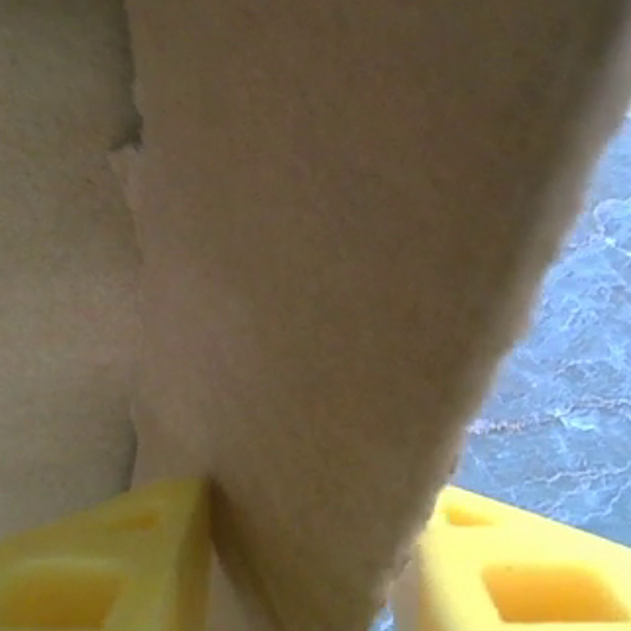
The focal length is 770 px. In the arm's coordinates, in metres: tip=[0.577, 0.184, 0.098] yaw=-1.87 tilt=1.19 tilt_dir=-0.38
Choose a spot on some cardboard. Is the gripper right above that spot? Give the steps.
Cardboard: at (343, 289)
Spot straight below the gripper: (303, 512)
Error right in the image ≈ -0.005 m (as if seen from straight overhead; perspective puts the point's pixel right of the landing spot)
Error up in the image ≈ 0.000 m
Image right, in the arm's axes = (cos(yaw), sin(yaw)) = (cos(-1.87), sin(-1.87)) = (-0.295, -0.956)
Image up, in the arm's axes = (-sin(yaw), cos(yaw)) = (0.956, -0.295)
Move = error right × image right + error up × image up = -0.005 × (-0.295, -0.956) + 0.000 × (0.956, -0.295) = (0.001, 0.005) m
Target = tip + move = (0.577, 0.184) + (0.001, 0.005) = (0.578, 0.189) m
Length of the move = √(0.001² + 0.005²) = 0.005 m
Lined up (within 0.02 m)? 0.005 < 0.02, so yes
